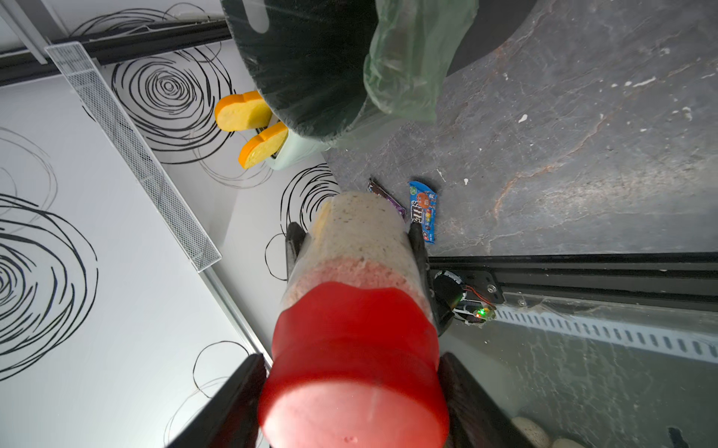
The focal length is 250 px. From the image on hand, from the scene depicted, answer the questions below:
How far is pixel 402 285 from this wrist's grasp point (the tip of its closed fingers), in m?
0.034

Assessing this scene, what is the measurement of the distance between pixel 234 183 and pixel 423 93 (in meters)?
0.609

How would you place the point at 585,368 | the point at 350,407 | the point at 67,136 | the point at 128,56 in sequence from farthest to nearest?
the point at 128,56 → the point at 67,136 → the point at 585,368 → the point at 350,407

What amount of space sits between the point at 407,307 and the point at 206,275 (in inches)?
23.85

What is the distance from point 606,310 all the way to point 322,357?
452 millimetres

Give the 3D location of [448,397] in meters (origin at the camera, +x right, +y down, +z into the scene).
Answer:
(0.031, 0.052, 0.081)

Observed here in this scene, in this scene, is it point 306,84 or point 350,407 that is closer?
point 350,407

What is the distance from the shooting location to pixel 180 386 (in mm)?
546

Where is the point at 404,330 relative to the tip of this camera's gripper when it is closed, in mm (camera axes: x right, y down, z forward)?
(17, -17, -12)

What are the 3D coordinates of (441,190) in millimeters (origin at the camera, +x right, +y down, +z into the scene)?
(163, -56, 456)

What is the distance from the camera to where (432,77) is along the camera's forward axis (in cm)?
14.7

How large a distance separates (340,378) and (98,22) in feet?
2.682

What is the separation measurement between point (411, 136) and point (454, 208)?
0.143m

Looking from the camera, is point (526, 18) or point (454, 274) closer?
point (526, 18)

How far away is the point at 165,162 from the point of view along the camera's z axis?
584 millimetres

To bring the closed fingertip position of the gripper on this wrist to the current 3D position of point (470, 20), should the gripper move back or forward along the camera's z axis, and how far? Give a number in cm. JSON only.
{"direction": "forward", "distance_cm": 6.5}

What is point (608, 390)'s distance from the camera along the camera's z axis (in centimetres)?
39.7

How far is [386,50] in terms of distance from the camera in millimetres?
127

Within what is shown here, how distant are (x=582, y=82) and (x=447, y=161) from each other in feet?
0.598

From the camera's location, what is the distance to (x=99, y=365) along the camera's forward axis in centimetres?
49.2

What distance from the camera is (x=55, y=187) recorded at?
19.38 inches

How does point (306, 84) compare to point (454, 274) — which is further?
point (454, 274)

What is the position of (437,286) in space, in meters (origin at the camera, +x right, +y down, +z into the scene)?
(0.173, 0.120, 0.508)

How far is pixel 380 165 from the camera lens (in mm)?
542

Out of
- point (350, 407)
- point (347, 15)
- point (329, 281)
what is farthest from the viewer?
point (347, 15)

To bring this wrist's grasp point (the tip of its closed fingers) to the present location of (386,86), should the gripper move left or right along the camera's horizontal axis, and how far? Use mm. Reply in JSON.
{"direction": "right", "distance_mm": 18}

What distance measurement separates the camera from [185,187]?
0.597 metres
